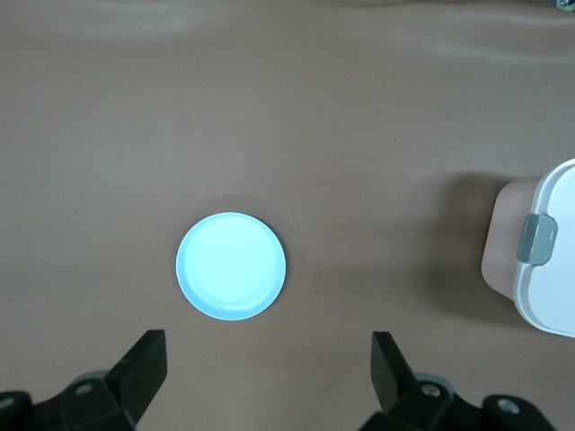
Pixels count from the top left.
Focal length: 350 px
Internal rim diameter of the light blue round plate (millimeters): 174
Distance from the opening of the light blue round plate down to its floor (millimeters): 13
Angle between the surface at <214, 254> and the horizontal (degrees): 1
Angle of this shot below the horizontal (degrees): 86
